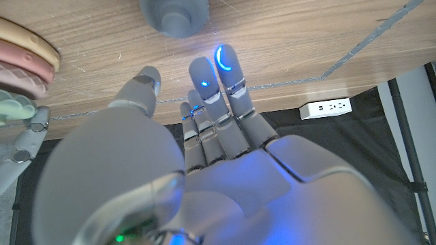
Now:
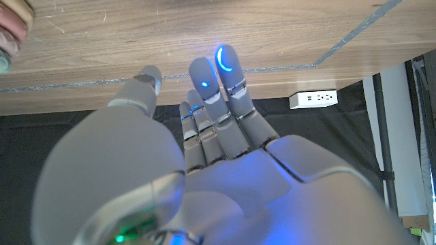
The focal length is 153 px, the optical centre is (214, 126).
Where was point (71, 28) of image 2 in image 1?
[91, 68]
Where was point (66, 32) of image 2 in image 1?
[86, 71]
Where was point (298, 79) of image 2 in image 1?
[308, 90]
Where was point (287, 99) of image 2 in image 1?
[297, 109]
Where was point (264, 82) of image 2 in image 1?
[272, 96]
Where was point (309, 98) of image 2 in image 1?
[321, 108]
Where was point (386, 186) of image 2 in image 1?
[419, 199]
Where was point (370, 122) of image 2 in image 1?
[391, 128]
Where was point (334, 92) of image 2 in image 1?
[347, 100]
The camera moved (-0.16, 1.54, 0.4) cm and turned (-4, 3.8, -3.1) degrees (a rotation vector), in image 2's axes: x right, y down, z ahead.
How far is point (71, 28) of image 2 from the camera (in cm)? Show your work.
In image 1: (91, 68)
Lens distortion: small, but non-square pixels can throw off triangulation
Depth ≈ 20.5 cm
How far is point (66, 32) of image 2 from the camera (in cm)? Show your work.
In image 1: (86, 71)
Lens distortion: small, but non-square pixels can throw off triangulation
Depth ≈ 21.1 cm
